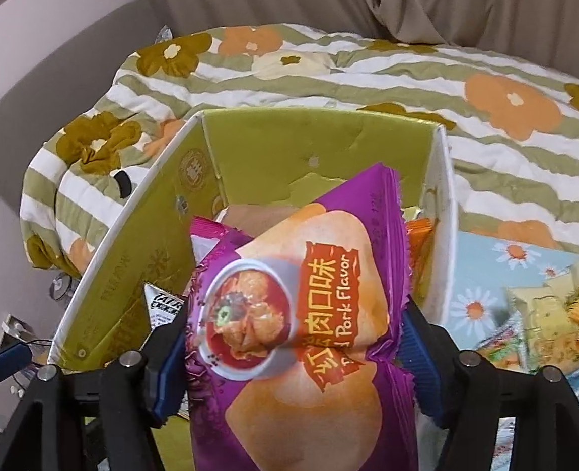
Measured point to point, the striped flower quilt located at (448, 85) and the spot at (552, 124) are 31cm apart.
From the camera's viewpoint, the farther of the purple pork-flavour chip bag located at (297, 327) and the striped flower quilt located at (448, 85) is the striped flower quilt.
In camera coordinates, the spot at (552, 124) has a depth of 54cm.
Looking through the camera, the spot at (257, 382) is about 9cm away.
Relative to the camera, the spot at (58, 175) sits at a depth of 69cm.
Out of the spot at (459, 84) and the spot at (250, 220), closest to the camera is the spot at (250, 220).
